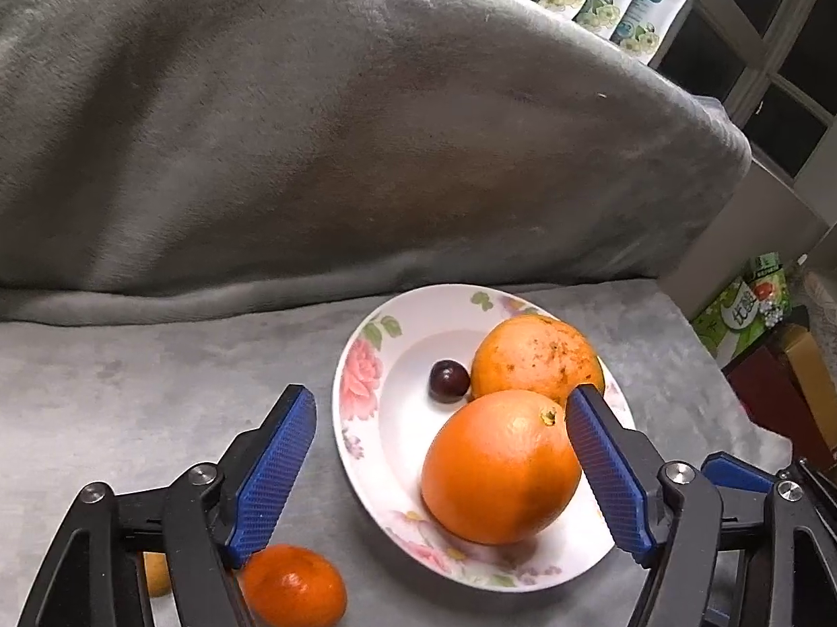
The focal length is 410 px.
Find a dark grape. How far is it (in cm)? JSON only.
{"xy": [448, 381], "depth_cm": 21.8}
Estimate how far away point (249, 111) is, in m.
0.144
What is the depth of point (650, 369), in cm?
31.4
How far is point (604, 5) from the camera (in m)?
0.347
